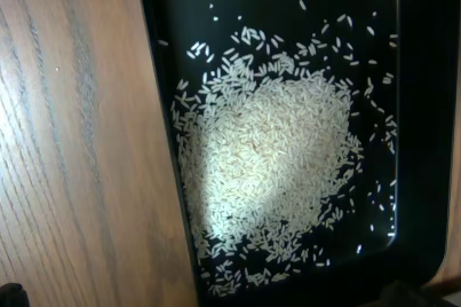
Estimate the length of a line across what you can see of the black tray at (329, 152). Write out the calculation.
Real size ≈ 19.2 cm
Endpoints: (171, 152), (450, 152)
Apparent size = 450 - 171 = 279 px
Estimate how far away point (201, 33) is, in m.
0.227
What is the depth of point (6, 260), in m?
0.242
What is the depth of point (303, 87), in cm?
25.1
